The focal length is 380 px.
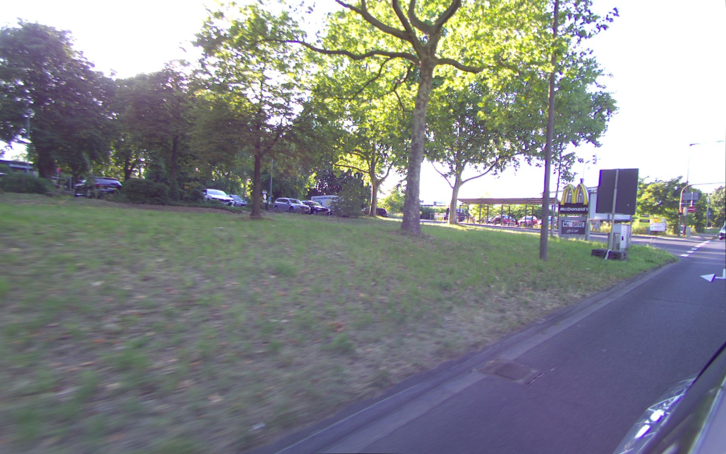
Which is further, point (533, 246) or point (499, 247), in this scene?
point (533, 246)

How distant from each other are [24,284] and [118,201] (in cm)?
2140

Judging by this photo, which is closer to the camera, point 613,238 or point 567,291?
point 567,291

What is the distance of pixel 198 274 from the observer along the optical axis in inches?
206

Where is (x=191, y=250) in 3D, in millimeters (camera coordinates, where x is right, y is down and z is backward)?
(-2696, 435, -6068)

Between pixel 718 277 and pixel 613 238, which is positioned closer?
pixel 718 277

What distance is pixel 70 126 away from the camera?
3302 centimetres

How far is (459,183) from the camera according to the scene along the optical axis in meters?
32.6

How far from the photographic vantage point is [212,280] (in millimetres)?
5093

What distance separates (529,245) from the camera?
1339 cm

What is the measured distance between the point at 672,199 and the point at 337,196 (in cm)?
3719

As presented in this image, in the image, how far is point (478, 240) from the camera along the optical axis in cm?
1298

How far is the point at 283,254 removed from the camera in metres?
6.86

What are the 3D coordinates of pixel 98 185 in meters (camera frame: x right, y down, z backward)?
(-13.49, -1.85, -19.51)

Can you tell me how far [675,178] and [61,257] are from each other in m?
55.3

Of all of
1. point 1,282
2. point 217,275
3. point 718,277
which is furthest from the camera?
point 718,277

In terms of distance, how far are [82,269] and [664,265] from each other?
17.0 m

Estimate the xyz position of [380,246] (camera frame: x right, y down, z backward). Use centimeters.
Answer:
(54, 56, -899)

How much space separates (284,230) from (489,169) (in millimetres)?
35588

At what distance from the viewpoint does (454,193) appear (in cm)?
3270

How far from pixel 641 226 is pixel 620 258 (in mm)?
34834

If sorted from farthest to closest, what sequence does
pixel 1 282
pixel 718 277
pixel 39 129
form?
pixel 39 129
pixel 718 277
pixel 1 282

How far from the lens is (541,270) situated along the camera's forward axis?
31.4 feet
